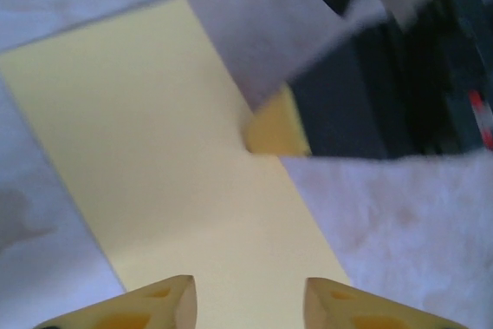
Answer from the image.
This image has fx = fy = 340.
What is the lateral distance, with direction, from the gripper tips to the paper near 134,108? Roughly is fine.
Left by 6 centimeters

what's the forward distance to the paper near 134,108 from the fingertips along the gripper's axis
Roughly is fine.
11 centimeters

Hand frame: the paper near 134,108's up/down offset from the tool axis? Roughly is fine.
Up by 2 centimeters

